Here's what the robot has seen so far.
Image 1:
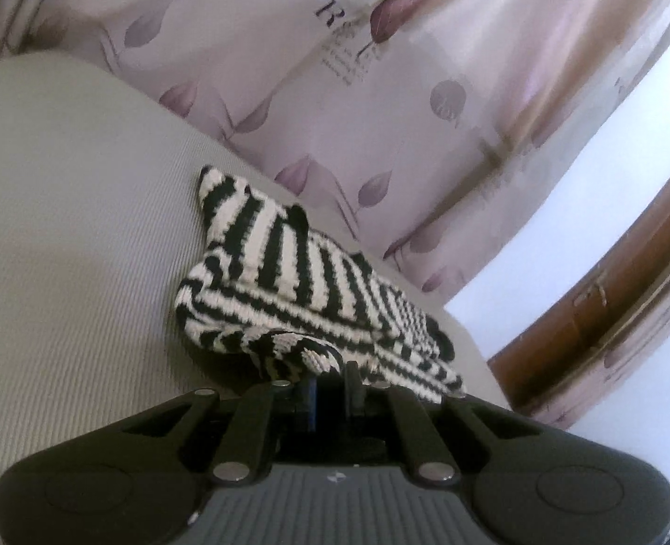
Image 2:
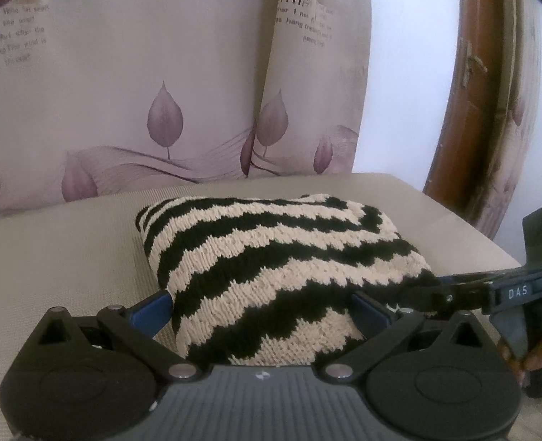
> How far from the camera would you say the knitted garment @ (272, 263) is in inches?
5.7 inches
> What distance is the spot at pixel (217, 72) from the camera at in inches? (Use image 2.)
12.4 inches
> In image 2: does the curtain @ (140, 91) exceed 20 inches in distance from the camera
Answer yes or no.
no
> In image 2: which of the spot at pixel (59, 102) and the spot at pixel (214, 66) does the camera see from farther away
the spot at pixel (214, 66)
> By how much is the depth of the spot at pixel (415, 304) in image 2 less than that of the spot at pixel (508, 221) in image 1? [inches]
22.7 inches
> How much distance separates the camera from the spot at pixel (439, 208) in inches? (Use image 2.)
18.6 inches
